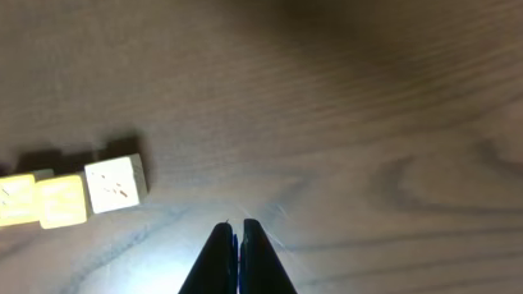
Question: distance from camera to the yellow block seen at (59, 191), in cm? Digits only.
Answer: 26.1

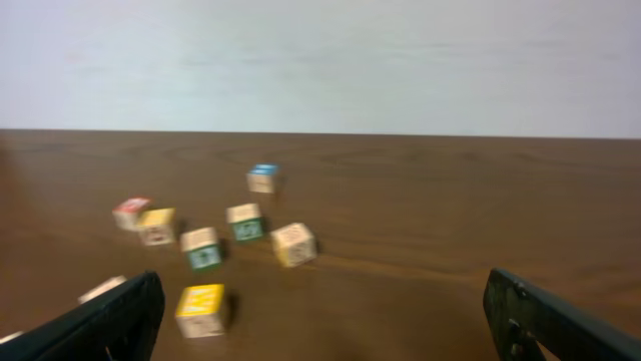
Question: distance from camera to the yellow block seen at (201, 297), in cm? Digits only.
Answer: 27.5

